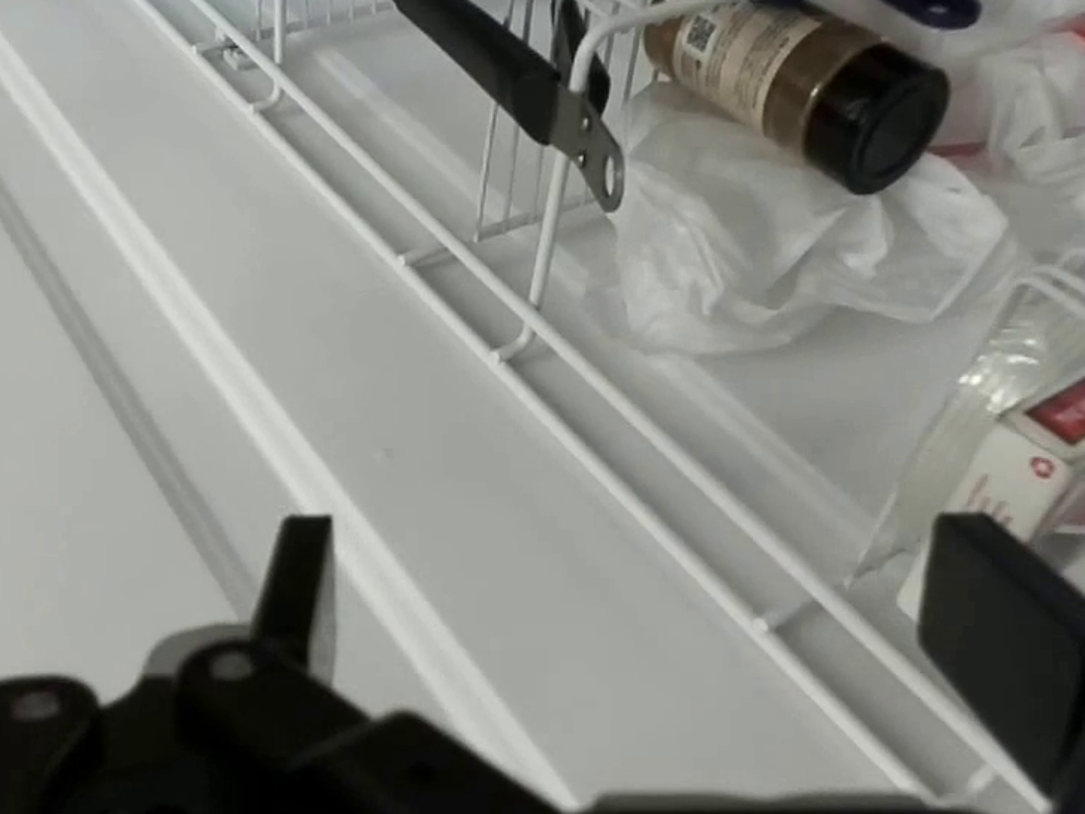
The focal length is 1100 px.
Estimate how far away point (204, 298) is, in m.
0.409
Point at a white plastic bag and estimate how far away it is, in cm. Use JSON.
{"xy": [759, 247], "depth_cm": 37.7}
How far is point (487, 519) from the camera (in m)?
0.337
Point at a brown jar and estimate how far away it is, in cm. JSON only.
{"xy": [793, 68], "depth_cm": 35.4}
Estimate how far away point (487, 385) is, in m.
0.378
